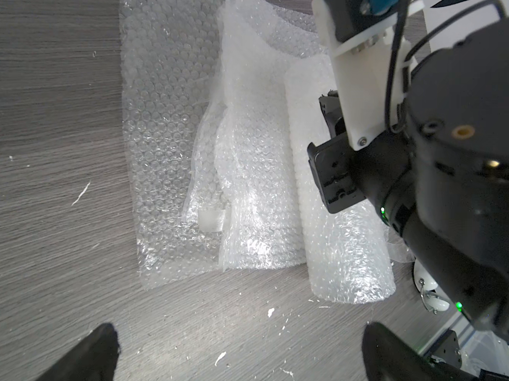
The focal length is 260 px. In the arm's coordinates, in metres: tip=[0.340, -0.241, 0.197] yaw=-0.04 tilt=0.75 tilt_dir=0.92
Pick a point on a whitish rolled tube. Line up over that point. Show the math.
Whitish rolled tube: at (342, 243)
Spot straight below the gripper: (153, 273)
Offset right in the picture ≈ 0.182 m
Offset up in the picture ≈ 0.023 m
Picture right, in the arm's axes = (cos(yaw), sin(yaw)) = (cos(-0.04), sin(-0.04)) = (0.999, -0.040)
Picture up, in the arm's axes = (-sin(yaw), cos(yaw)) = (0.040, 0.999)
Move = offset right × picture right + offset up × picture up = 0.182 × (0.999, -0.040) + 0.023 × (0.040, 0.999) = (0.183, 0.016) m
Target = tip + move = (0.340, -0.241) + (0.183, 0.016) = (0.523, -0.225) m
Length of the move = √(0.183² + 0.016²) = 0.184 m
Lined up to begin with (within 0.02 m)? 0.184 ≥ 0.02, so no
